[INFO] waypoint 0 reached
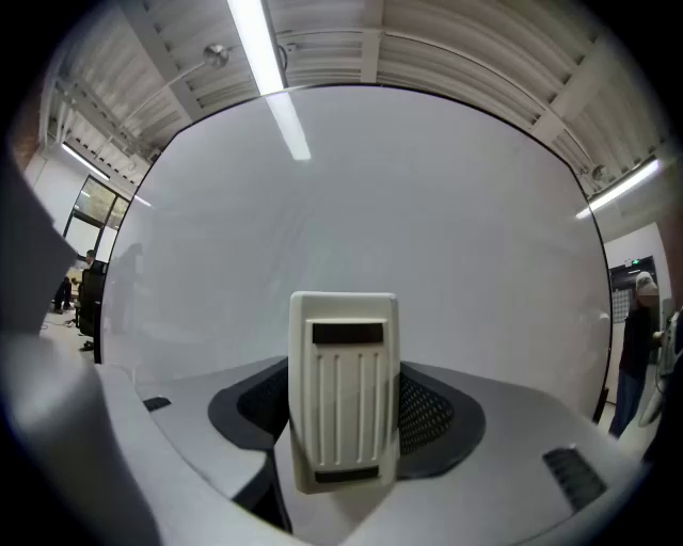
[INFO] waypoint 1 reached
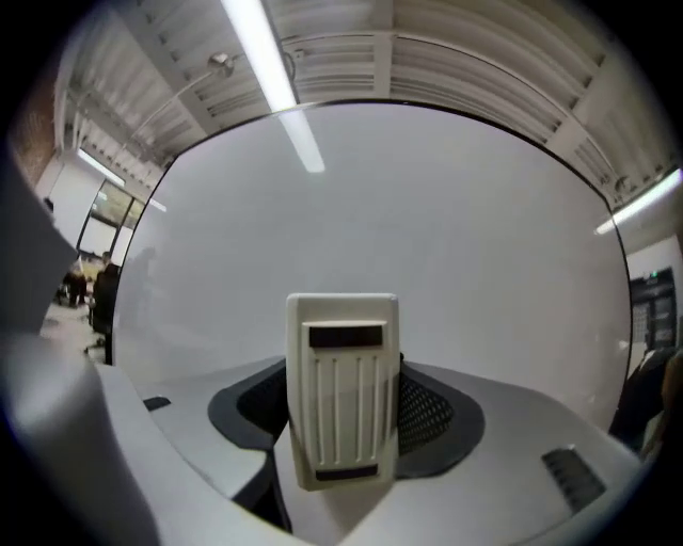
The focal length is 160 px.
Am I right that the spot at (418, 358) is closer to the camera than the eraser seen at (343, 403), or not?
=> No.
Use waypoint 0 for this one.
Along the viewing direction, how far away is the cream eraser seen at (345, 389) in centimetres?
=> 6.8 centimeters.
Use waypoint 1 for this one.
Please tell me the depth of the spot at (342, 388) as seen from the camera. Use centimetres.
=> 6.7 centimeters.
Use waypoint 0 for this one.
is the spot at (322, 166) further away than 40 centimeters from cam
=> No.
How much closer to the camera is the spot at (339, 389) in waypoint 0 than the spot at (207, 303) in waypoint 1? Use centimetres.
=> 4.9 centimeters.
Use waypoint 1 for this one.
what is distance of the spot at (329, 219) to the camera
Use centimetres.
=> 13.3 centimeters.
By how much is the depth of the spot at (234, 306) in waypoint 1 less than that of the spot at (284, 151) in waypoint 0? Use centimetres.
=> 3.0 centimeters.
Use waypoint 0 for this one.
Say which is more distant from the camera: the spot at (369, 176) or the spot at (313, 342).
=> The spot at (369, 176).
